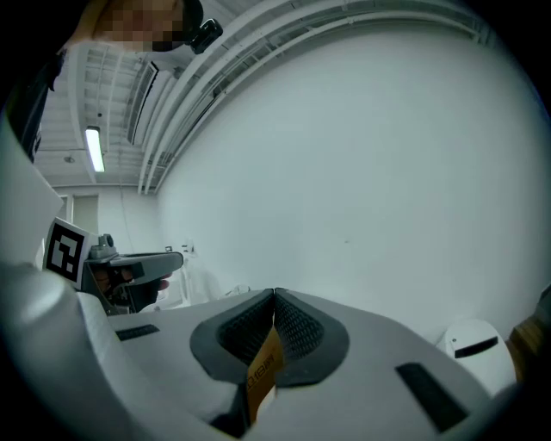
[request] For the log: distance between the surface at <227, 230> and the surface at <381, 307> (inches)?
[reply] 45.8
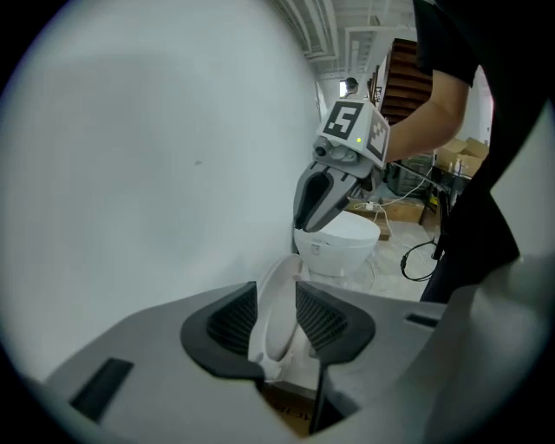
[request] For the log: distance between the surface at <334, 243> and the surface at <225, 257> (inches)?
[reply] 27.6
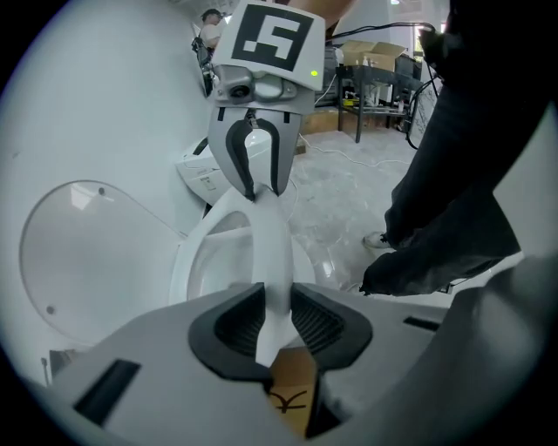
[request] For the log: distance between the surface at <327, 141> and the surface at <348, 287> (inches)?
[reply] 63.3
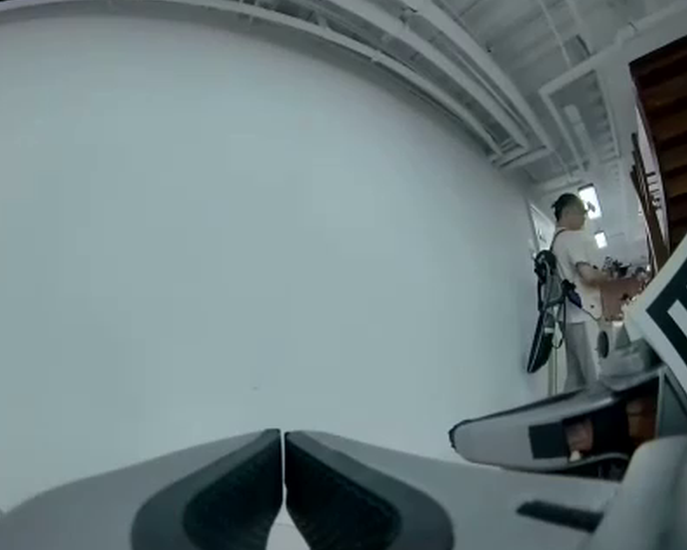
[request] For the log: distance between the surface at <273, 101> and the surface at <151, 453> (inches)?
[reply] 48.1
